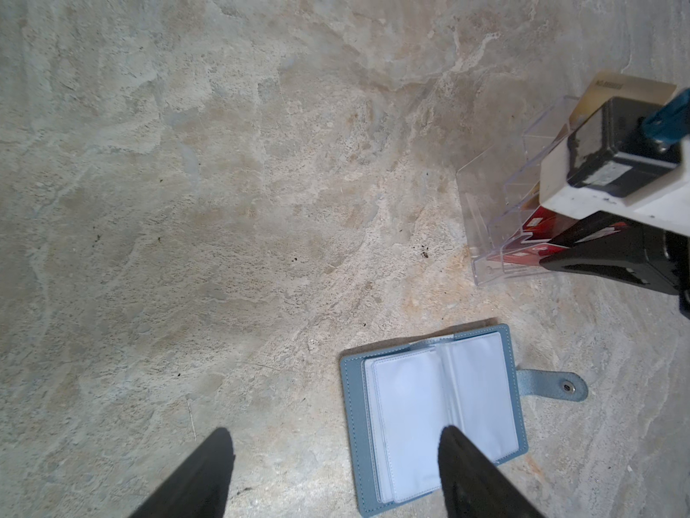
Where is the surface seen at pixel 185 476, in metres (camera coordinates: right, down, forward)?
(-0.039, 0.050, 0.067)

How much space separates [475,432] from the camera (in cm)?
23.1

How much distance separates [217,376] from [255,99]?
0.19 m

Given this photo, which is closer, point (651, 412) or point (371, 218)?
point (371, 218)

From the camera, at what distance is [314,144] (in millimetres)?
239

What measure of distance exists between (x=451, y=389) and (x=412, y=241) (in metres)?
0.12

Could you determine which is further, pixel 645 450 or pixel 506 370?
pixel 645 450

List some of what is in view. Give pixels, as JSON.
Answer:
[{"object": "clear acrylic rack", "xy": [499, 214]}]

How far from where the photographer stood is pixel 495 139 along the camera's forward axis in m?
0.31

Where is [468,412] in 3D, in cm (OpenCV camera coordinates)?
(10.0, 11.7, 23.1)

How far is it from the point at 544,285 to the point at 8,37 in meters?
0.46

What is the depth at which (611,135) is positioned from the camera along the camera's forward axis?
0.14 meters

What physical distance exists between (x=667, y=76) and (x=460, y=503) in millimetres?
657

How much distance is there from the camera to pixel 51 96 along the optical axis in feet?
0.60

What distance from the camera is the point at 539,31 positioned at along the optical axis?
369 millimetres

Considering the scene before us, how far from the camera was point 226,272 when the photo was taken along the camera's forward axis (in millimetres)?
197

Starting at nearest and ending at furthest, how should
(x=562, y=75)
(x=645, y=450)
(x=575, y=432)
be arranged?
1. (x=575, y=432)
2. (x=645, y=450)
3. (x=562, y=75)

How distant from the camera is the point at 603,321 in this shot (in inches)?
12.52
